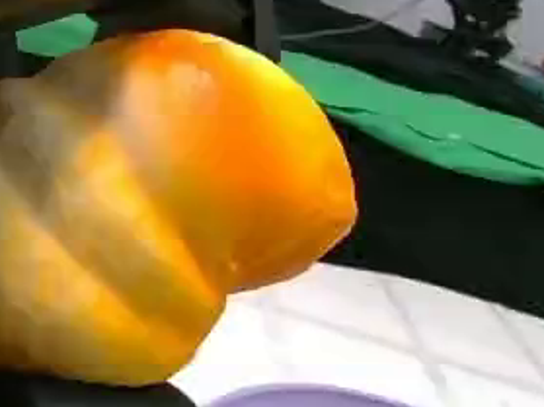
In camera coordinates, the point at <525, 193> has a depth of 57.8 cm.
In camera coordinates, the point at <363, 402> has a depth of 31.5 cm.
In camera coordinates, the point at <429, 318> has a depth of 51.2 cm.
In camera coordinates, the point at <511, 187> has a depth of 57.5 cm.
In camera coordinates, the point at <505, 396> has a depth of 44.3 cm.
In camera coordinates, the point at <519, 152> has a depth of 62.4 cm.
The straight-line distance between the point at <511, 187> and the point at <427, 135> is 7.1 cm.
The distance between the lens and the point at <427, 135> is 56.5 cm.
